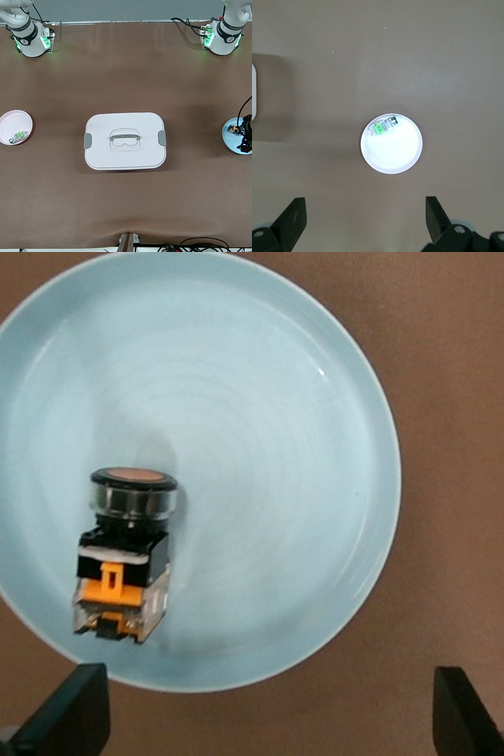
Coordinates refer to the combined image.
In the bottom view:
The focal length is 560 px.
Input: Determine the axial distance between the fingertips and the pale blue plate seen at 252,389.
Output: Approximately 8.1 centimetres.
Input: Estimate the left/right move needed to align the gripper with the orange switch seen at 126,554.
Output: About 6.0 centimetres to the left, I think.
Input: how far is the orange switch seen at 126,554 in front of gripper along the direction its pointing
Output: I'd say 5.5 centimetres.
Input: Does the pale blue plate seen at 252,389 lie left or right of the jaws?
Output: I'm going with left.
